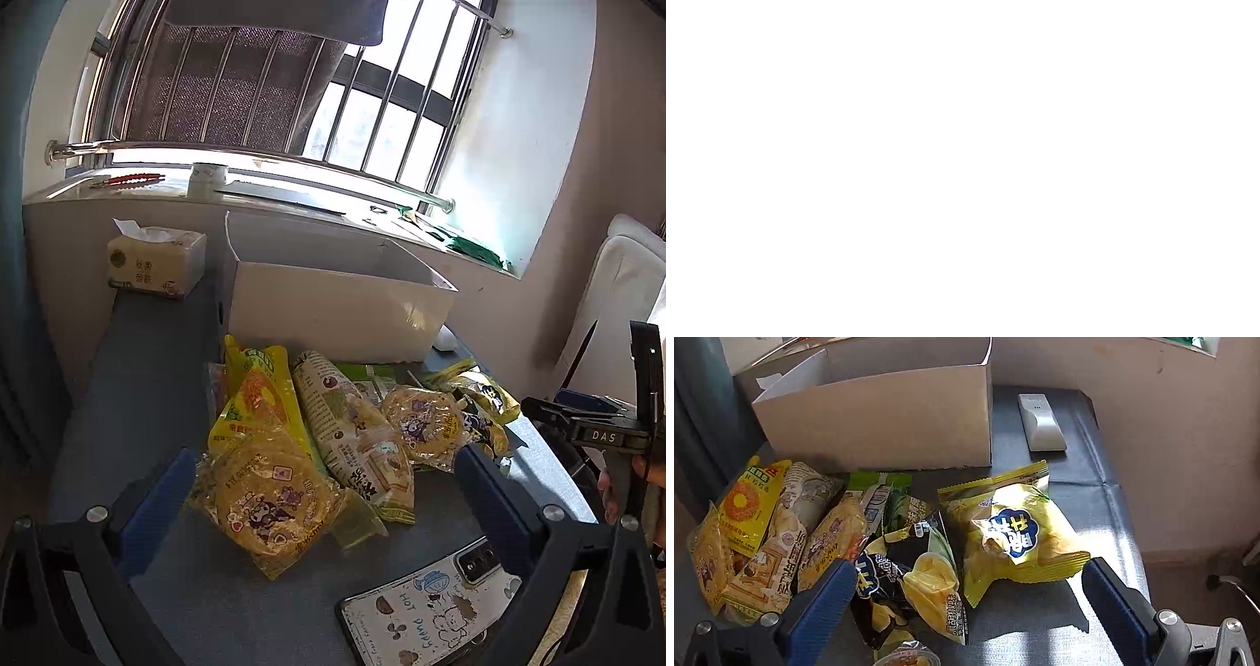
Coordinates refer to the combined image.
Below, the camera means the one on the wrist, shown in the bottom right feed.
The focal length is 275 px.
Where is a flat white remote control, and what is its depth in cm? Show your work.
Location: (1041, 421)
Endpoints: (1023, 427), (1056, 419)
Size in pixels = √((1056 - 1023)² + (427 - 419)²) = 34 px
True size ≈ 4.3 cm
Depth = focal length × true size / size in pixels = 275 × 4.3 / 34 = 34.8 cm
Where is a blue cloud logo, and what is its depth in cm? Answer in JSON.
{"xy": [1015, 530], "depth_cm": 19.9}
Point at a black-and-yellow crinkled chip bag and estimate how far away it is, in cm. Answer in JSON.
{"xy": [904, 583], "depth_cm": 15.7}
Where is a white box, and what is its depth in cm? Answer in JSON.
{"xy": [882, 419], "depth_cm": 26.8}
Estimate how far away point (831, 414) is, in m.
0.264
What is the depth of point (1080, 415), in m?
0.384
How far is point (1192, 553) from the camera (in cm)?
71.6
